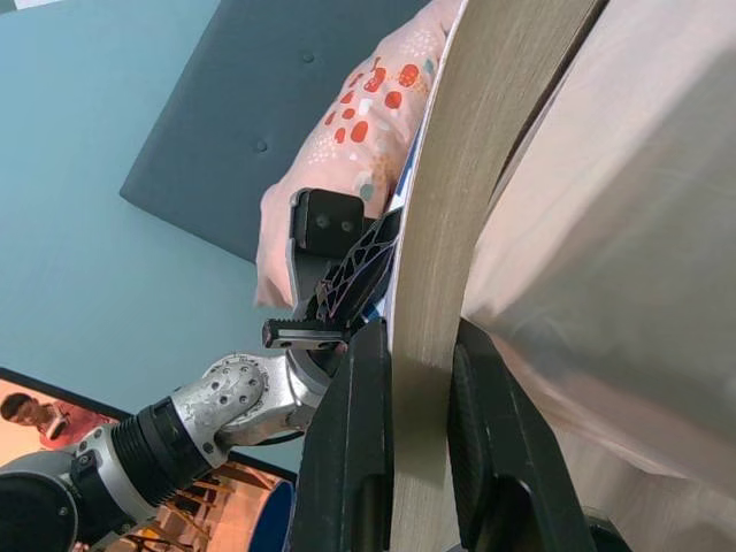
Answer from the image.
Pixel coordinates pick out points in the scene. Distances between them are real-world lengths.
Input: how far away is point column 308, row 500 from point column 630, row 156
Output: It's about 10.6 in.
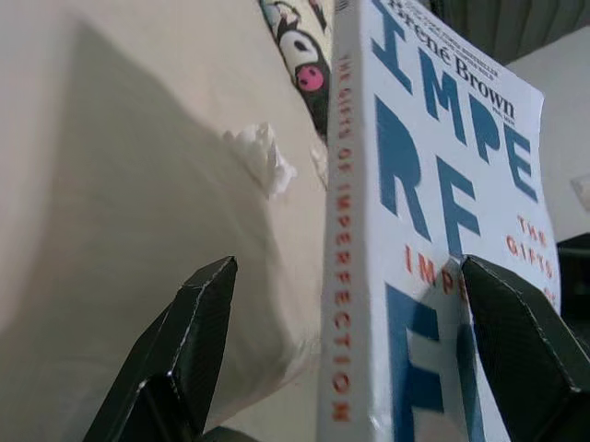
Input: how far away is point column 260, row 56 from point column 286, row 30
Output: It's about 6.5 in.
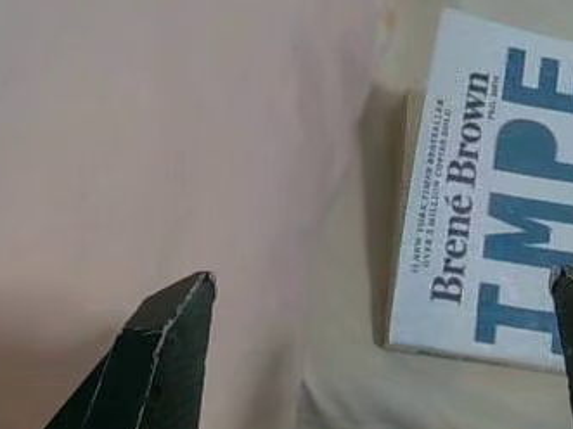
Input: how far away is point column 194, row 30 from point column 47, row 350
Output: It's about 4.0 in.
